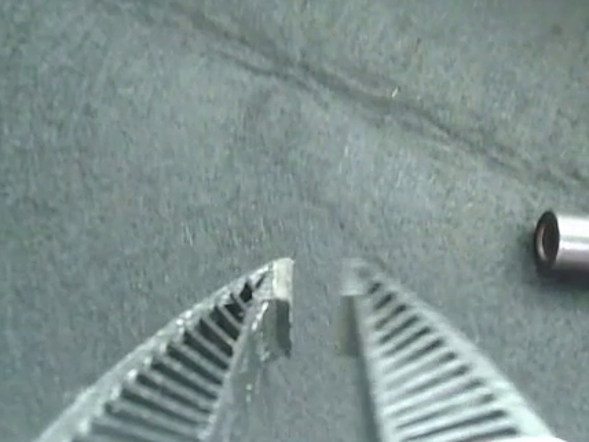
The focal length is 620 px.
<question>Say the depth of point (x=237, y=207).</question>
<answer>18.4 cm</answer>
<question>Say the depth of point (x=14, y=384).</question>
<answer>16.5 cm</answer>
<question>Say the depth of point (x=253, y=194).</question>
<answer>18.5 cm</answer>
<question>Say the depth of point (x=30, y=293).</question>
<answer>17.3 cm</answer>
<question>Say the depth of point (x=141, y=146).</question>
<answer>18.9 cm</answer>
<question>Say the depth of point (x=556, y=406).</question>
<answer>16.7 cm</answer>
